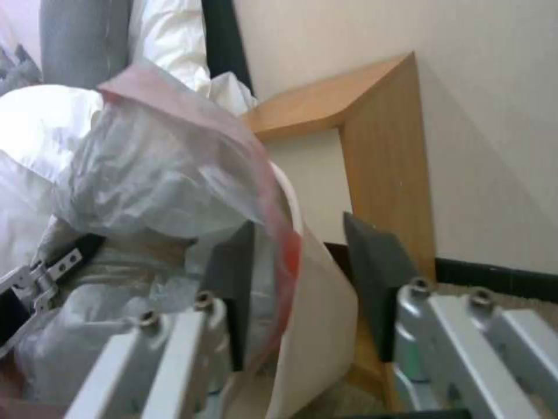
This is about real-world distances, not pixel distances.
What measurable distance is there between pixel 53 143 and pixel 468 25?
720 millimetres

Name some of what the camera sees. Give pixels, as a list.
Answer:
- trash can (317, 326)

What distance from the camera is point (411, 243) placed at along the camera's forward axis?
0.59 metres

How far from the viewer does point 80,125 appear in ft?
1.38

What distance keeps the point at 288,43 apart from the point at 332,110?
0.45m

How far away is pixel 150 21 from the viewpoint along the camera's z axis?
72.4 centimetres

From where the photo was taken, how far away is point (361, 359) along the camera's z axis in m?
0.57

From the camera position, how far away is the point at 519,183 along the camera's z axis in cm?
55.5

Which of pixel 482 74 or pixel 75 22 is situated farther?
pixel 75 22

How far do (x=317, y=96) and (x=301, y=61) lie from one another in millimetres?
264

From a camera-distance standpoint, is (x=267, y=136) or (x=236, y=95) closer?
(x=267, y=136)

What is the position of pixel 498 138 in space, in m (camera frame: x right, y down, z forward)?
(0.433, -0.107, 0.550)

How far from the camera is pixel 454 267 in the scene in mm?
705

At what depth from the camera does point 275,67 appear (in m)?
0.82

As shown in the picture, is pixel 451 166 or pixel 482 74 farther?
pixel 451 166

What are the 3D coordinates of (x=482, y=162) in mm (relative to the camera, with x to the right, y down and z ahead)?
(424, -75, 583)

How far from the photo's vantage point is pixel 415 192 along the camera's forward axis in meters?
0.59

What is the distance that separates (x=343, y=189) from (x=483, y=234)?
431 millimetres
